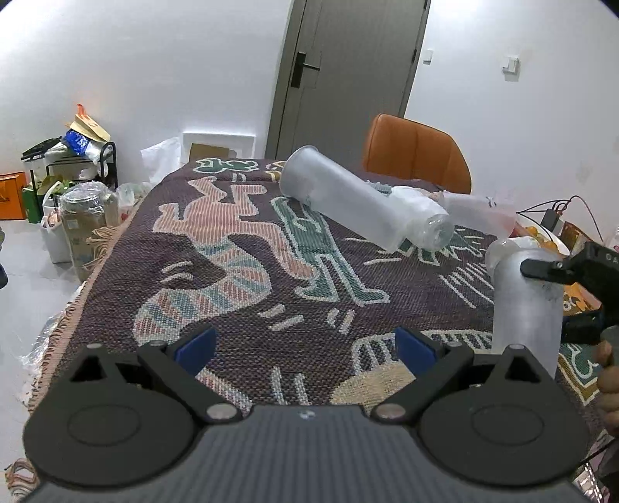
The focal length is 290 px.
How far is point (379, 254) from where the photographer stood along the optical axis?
34.7 cm

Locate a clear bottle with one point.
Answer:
(426, 224)

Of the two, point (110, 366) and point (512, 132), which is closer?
point (110, 366)

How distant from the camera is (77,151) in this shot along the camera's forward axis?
1.142 m

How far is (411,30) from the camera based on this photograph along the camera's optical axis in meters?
1.331

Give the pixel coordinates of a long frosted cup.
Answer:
(341,201)

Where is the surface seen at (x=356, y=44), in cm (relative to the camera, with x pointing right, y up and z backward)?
(30.2, 129.1, -136.6)

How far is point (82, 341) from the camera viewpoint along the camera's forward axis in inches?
6.35

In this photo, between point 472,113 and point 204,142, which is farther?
point 204,142

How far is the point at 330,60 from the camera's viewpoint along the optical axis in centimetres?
141.2

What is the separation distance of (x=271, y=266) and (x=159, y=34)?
1.696 meters

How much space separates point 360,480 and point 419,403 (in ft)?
0.097

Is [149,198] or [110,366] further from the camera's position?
[149,198]

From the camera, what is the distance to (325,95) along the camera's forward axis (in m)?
1.539

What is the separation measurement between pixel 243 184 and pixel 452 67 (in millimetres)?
1501

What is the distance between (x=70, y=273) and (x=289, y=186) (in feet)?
4.573

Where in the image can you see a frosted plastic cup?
(526, 305)

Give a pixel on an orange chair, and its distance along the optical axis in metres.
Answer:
(418, 154), 0.913 metres

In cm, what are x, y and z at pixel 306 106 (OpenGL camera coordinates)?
(0.1, 91.1, -156.3)

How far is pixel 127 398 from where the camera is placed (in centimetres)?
5.5

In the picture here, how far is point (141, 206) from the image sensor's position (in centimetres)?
36.0
